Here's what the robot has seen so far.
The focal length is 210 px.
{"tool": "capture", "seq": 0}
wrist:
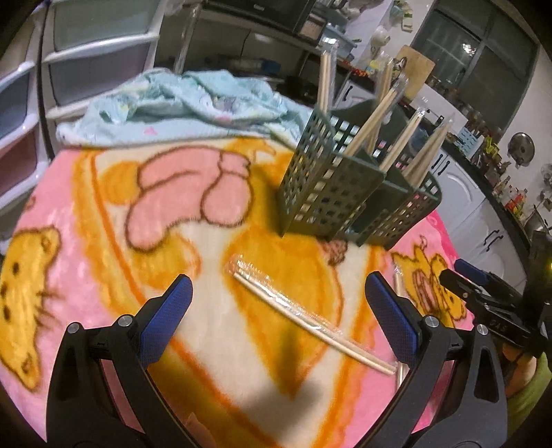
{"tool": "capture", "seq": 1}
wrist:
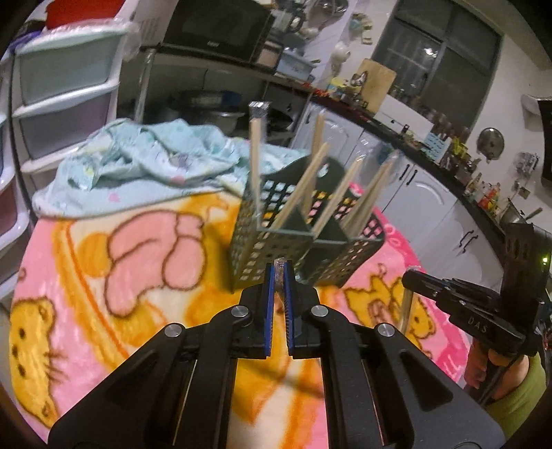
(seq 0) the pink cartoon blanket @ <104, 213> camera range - 15.8 cm
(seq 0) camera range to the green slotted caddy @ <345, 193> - 19.1 cm
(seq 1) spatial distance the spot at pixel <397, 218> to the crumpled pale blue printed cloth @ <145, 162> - 153.1 cm
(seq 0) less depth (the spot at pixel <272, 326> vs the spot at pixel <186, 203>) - the spot at pixel <272, 326>
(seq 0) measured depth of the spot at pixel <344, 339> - 16.5 cm
